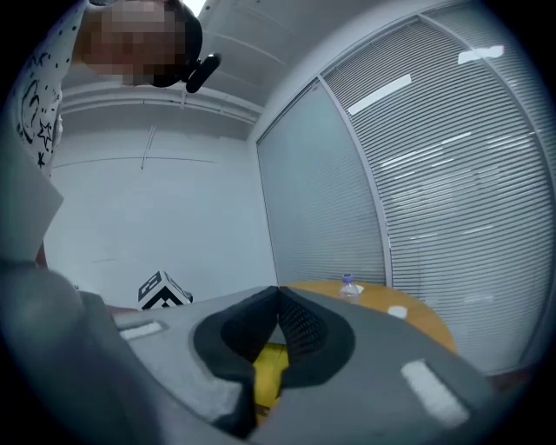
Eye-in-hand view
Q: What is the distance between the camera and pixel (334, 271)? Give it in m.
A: 0.875 metres
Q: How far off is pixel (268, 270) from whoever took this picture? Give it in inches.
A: 57.1 inches
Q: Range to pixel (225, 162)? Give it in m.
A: 1.608 metres
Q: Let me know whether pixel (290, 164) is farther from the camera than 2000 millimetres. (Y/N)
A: N
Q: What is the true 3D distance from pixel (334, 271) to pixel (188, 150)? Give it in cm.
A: 204.9 centimetres
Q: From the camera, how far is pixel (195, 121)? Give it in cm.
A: 146.1 centimetres
